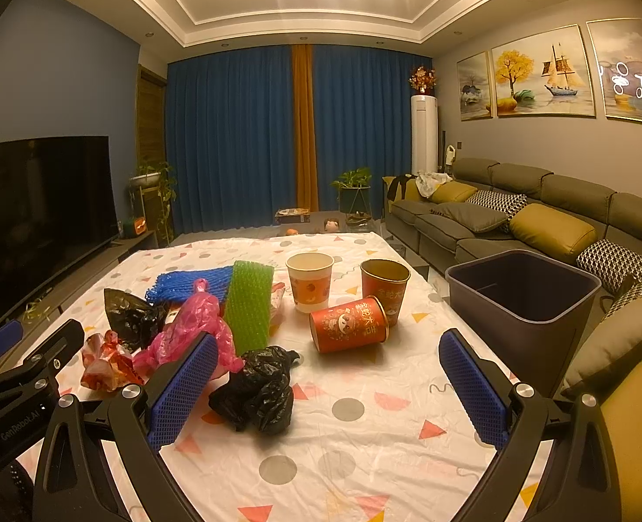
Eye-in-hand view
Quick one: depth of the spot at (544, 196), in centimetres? 145.1 centimetres
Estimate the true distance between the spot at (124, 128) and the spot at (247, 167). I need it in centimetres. 162.6 centimetres
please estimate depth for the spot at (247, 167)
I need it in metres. 3.134 metres
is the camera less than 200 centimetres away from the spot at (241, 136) no
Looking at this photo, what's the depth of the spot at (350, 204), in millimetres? 1509 millimetres
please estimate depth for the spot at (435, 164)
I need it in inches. 121.4 inches
